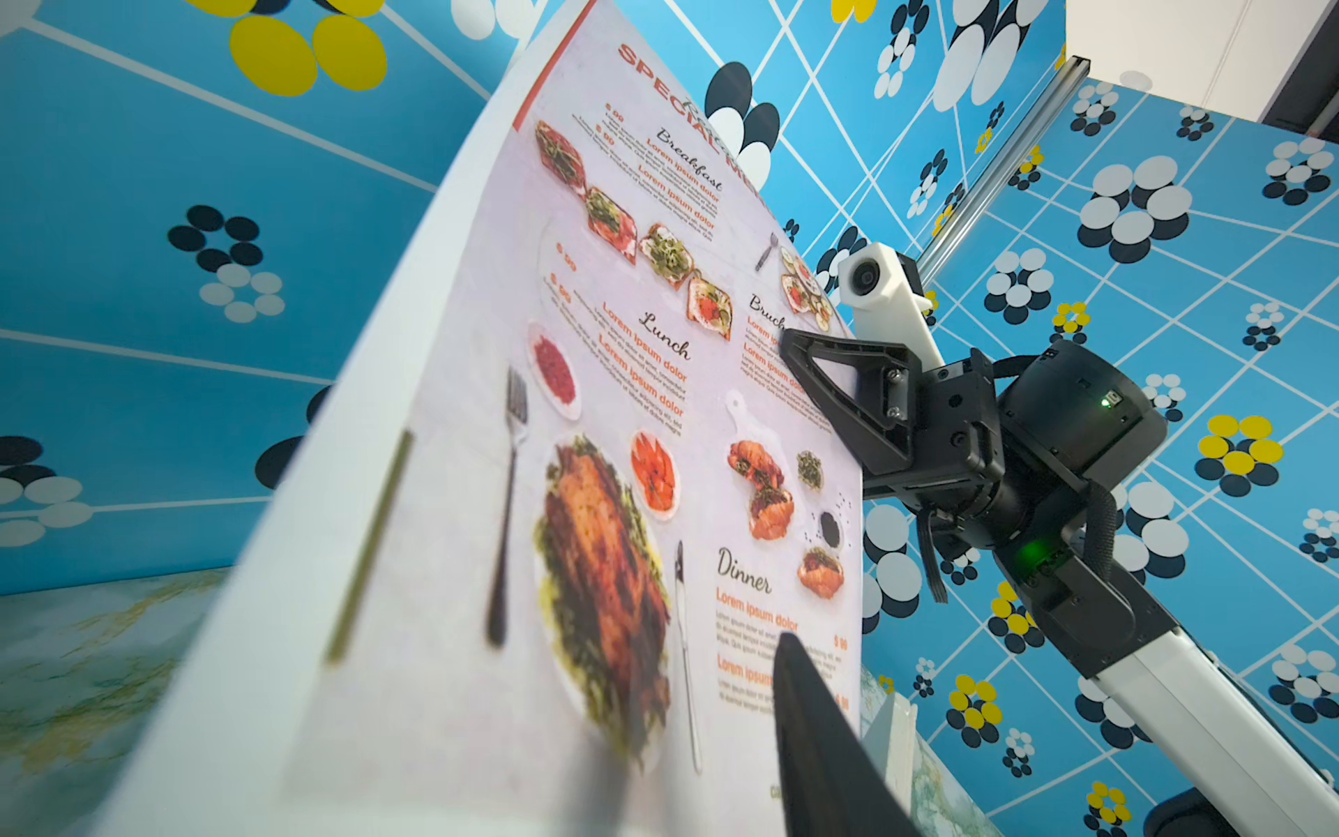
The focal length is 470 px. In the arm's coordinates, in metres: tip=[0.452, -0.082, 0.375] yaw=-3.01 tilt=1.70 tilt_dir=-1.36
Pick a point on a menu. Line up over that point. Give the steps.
Menu: at (625, 513)
Going straight down, the gripper lands at: (632, 738)
Offset right in the image ~ -0.021 m
Offset up in the image ~ 0.035 m
Image right, in the arm's axes = (cos(yaw), sin(yaw)) = (cos(-3.01), sin(-3.01)) = (-0.991, -0.131)
Image up, in the arm's axes = (-sin(yaw), cos(yaw)) = (0.131, -0.991)
Move = offset right * image right + offset up * image up = -0.021 * (-0.991, -0.131) + 0.035 * (0.131, -0.991) = (0.025, -0.032) m
New position = tip + move = (0.452, -0.082) + (0.025, -0.032) = (0.477, -0.114) m
Length of the move = sqrt(0.025**2 + (-0.032)**2) = 0.041 m
Lined up to begin with (within 0.02 m)? 0.041 >= 0.02, so no
